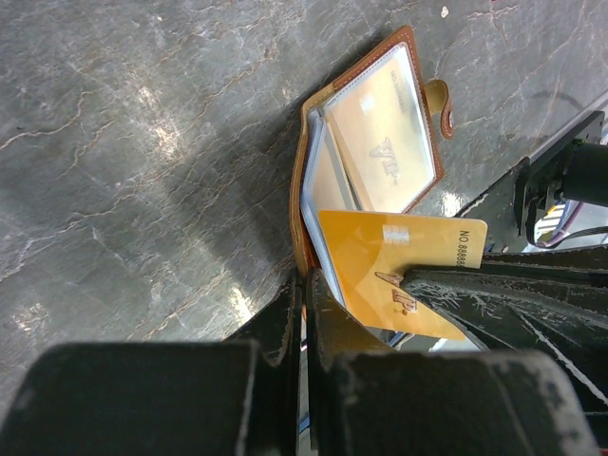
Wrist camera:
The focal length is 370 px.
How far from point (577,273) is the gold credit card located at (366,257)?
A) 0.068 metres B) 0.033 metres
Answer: A)
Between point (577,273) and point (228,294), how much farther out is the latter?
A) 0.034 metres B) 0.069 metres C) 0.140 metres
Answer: B)
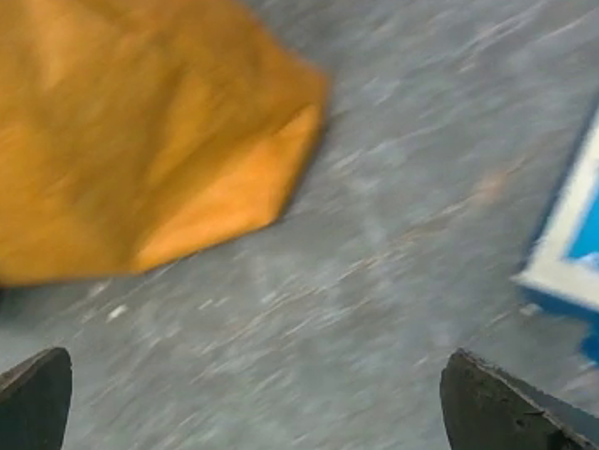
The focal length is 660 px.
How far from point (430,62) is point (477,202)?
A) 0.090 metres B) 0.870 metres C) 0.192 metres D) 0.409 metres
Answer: A)
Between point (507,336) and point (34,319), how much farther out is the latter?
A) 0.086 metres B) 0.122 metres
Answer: B)
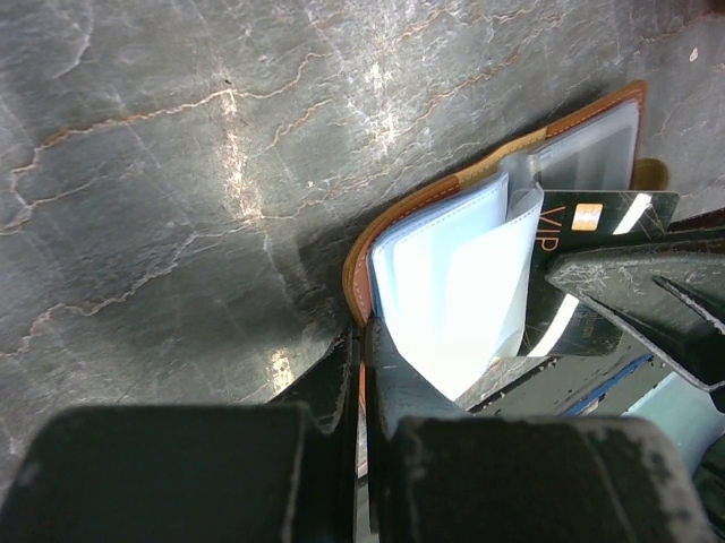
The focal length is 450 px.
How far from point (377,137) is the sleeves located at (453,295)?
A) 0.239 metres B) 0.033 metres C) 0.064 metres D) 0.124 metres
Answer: C)
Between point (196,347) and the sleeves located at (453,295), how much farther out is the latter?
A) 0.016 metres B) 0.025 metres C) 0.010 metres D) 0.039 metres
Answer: D)
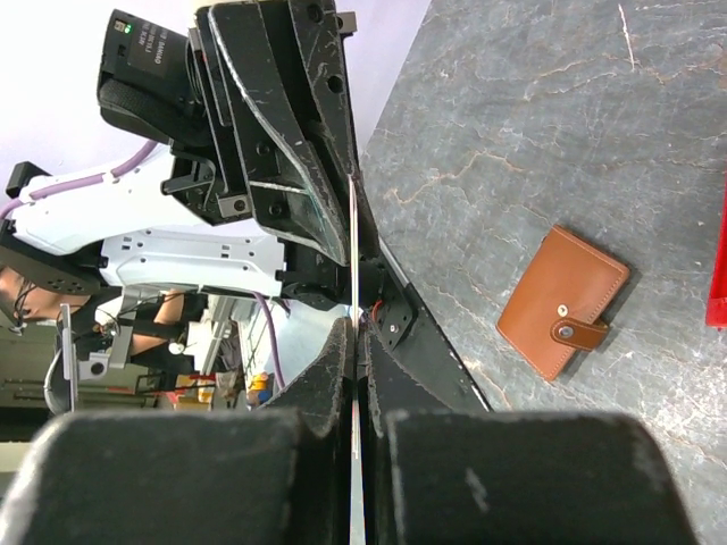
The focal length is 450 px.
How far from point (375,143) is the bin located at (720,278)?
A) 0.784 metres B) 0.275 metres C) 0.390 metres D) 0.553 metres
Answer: D)
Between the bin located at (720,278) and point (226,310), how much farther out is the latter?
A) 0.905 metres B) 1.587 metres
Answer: A)
